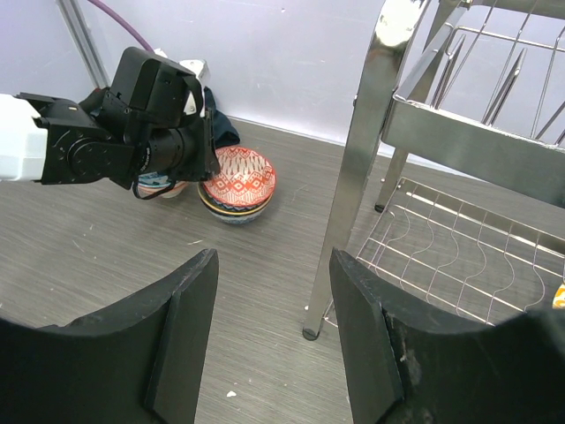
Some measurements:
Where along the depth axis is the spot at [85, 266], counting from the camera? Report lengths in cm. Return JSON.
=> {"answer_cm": 54.3}
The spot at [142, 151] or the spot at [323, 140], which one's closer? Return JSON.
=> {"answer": "spot at [142, 151]"}
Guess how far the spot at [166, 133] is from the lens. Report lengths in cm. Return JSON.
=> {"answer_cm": 39.1}
